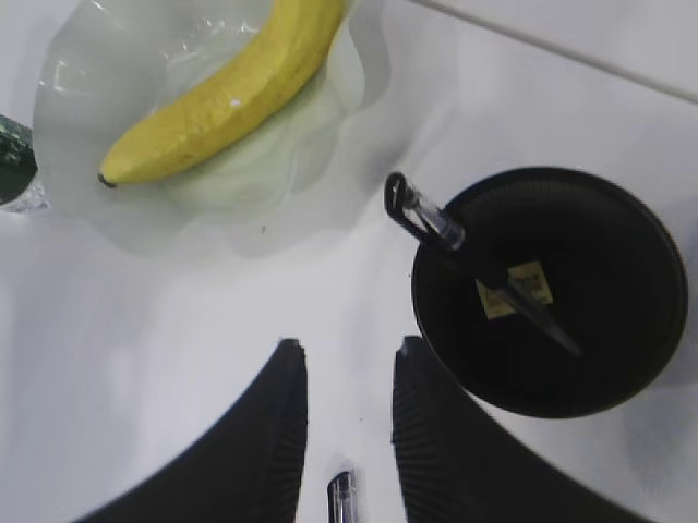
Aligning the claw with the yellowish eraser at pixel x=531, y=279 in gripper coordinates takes 8.8 cm to the right and 4.6 cm down.
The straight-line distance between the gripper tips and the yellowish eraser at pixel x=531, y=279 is 15.4 cm.
